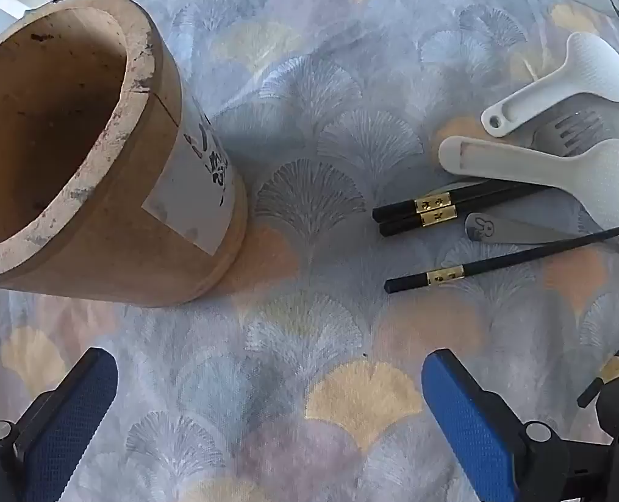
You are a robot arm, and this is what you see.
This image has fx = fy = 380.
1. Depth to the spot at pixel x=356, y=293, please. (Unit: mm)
From the lens, the spot at pixel x=356, y=293 is about 193 millimetres away.
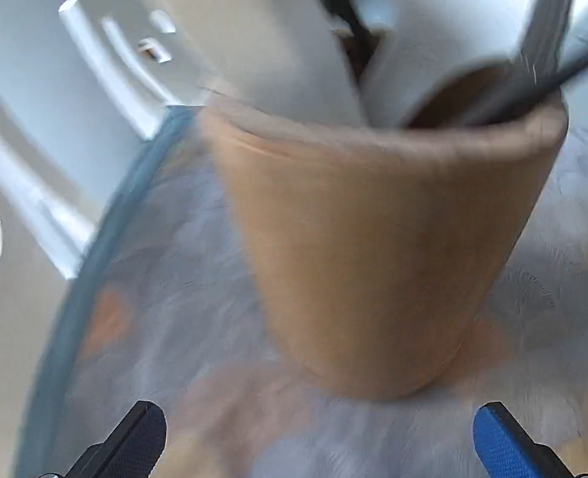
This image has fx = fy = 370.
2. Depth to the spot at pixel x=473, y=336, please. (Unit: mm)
From the lens, the spot at pixel x=473, y=336 is about 168 millimetres away.
